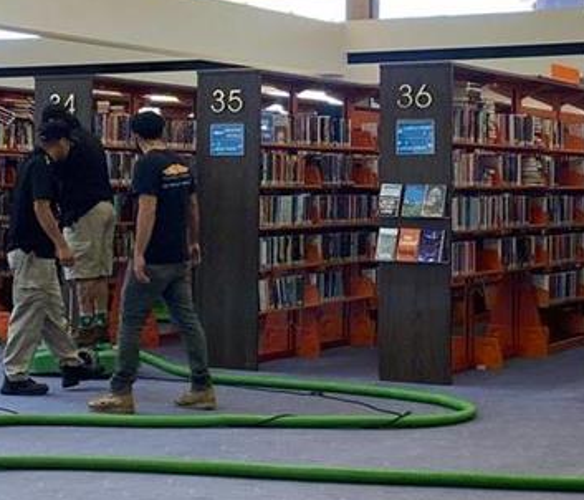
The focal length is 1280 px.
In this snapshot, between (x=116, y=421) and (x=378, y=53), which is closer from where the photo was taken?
(x=116, y=421)

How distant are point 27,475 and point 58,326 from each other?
2.64m

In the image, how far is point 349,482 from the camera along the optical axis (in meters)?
5.91

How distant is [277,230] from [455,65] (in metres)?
2.04

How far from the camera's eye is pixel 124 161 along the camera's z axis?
453 inches

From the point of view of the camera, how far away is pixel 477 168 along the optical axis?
9.80 m

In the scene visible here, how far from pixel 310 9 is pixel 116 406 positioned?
441 inches

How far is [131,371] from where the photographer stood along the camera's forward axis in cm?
770

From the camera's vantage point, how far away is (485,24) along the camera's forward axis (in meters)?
14.9

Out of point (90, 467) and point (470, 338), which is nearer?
point (90, 467)

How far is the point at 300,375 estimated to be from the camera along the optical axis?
9470 millimetres

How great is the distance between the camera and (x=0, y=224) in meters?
12.2

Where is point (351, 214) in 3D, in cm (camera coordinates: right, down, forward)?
(52, -31, 1118)

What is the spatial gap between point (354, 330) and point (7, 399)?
3747 millimetres

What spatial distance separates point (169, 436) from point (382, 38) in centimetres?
938

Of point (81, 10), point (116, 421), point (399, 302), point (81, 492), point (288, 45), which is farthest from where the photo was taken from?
point (288, 45)

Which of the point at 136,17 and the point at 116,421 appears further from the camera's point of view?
the point at 136,17

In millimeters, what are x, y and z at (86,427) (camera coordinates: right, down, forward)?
(-1137, 986, 7388)

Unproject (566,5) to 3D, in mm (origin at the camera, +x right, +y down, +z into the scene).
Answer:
(3402, -3023, 15591)

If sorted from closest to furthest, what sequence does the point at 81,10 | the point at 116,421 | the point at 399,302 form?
the point at 116,421, the point at 399,302, the point at 81,10

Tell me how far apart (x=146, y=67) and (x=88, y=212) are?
7420 mm

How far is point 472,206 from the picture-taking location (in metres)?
9.62

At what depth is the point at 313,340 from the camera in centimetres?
1054
